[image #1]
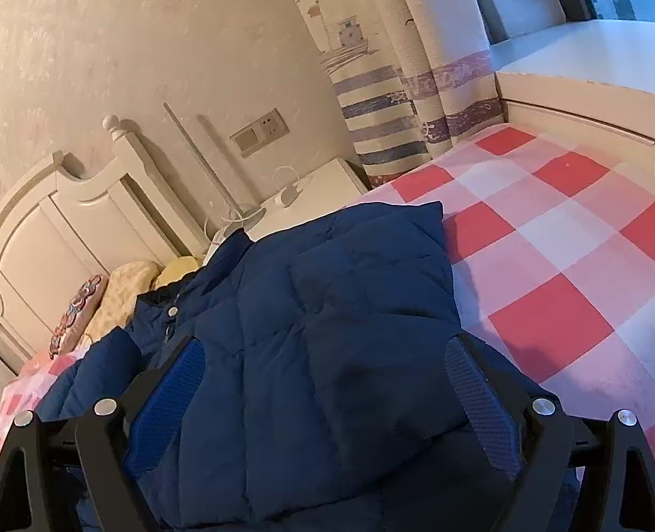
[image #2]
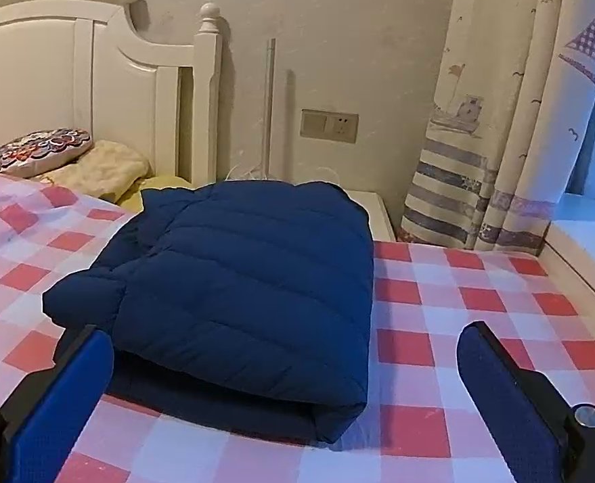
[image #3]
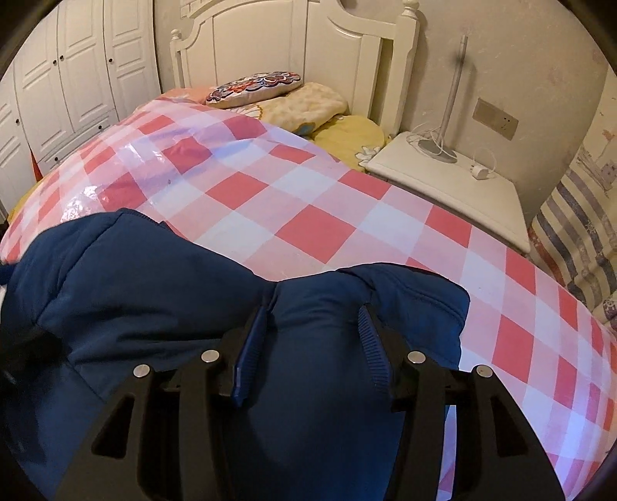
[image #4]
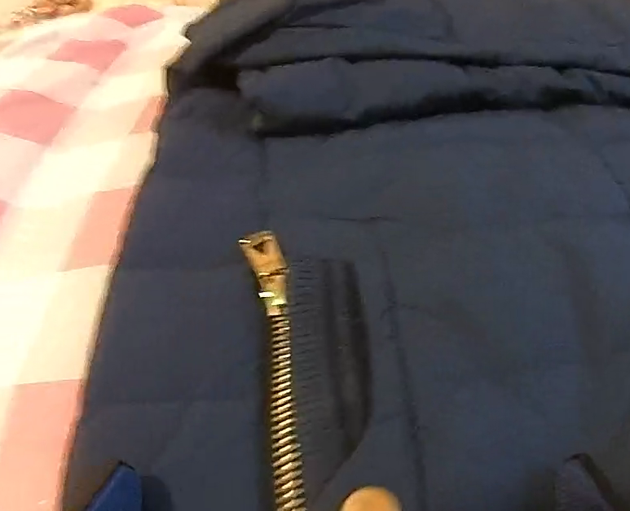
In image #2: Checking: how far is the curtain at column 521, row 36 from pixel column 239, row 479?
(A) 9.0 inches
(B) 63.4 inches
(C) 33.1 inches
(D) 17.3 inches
(C) 33.1 inches
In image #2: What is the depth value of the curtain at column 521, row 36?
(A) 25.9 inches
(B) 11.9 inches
(A) 25.9 inches
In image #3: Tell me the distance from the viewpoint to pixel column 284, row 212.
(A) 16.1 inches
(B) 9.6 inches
(B) 9.6 inches
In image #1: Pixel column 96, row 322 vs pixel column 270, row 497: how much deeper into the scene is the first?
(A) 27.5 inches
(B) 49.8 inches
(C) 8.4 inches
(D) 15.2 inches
(A) 27.5 inches
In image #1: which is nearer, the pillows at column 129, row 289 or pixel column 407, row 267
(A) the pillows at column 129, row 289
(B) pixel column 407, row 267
(B) pixel column 407, row 267
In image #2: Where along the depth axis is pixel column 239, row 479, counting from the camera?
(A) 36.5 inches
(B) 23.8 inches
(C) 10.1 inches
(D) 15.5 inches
(C) 10.1 inches
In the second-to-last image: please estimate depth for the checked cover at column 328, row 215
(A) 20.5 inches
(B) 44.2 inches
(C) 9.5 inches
(C) 9.5 inches
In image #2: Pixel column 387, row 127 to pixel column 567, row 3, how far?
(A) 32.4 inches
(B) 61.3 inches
(A) 32.4 inches
